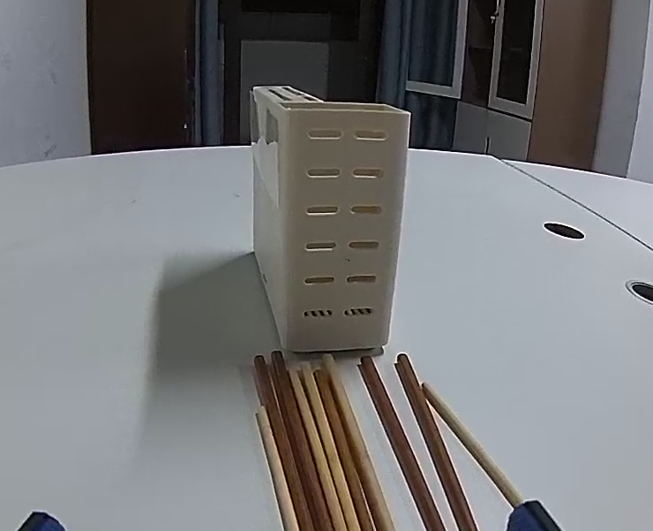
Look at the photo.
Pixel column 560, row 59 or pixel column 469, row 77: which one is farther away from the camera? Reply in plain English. Of pixel column 560, row 59 and pixel column 469, row 77, the one sitting further away is pixel column 469, row 77.
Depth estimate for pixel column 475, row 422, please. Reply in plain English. In this image, the depth of pixel column 475, row 422 is roughly 28 centimeters.
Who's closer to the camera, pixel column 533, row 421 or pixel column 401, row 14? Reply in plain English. Checking pixel column 533, row 421 against pixel column 401, row 14, the one with less depth is pixel column 533, row 421.
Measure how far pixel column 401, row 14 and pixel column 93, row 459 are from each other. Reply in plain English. The actual distance between pixel column 401, row 14 and pixel column 93, row 459 is close to 305 centimeters.
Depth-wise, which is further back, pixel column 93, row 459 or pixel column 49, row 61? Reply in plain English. Measured from the camera, the farther of pixel column 93, row 459 and pixel column 49, row 61 is pixel column 49, row 61.
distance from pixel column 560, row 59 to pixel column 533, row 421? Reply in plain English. Pixel column 533, row 421 lies at a distance from pixel column 560, row 59 of about 224 centimeters.
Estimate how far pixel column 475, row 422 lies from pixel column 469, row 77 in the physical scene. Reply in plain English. The vector from pixel column 469, row 77 to pixel column 475, row 422 has a length of 279 centimeters.
